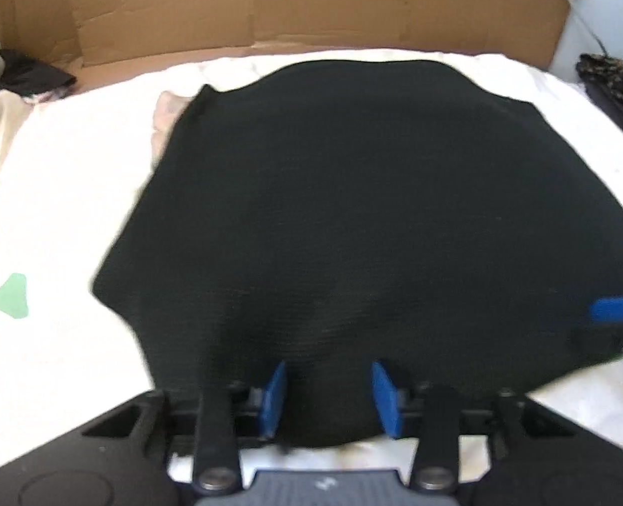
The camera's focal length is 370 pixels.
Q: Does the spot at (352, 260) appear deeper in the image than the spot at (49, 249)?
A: Nope.
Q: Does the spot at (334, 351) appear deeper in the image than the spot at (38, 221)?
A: Nope.
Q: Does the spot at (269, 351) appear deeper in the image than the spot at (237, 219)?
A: Nope.
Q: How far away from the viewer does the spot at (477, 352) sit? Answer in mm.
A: 156
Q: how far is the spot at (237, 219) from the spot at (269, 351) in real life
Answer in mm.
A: 74
